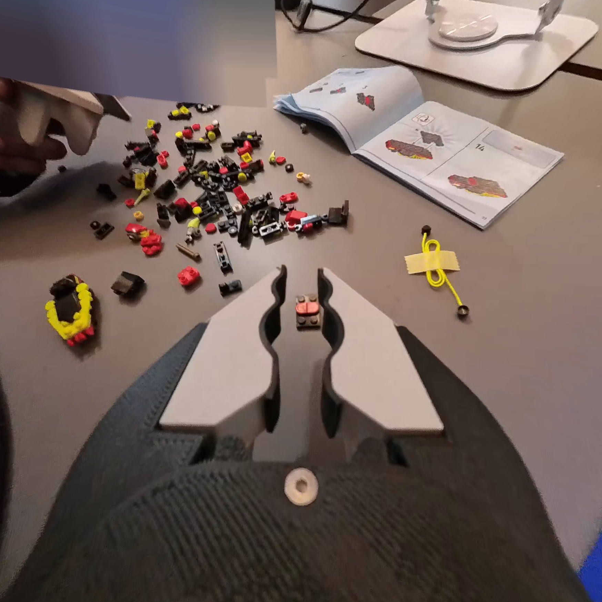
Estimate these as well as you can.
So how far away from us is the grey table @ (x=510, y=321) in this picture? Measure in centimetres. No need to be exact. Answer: About 17 centimetres.
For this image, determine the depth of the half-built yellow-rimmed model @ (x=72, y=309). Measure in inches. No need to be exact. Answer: About 8 inches.
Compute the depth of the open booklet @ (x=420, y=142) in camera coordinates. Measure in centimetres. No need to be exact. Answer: About 25 centimetres.
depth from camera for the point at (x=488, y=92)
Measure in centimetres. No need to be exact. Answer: About 27 centimetres.
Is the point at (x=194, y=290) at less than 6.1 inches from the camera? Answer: No.
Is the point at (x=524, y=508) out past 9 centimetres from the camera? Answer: No.
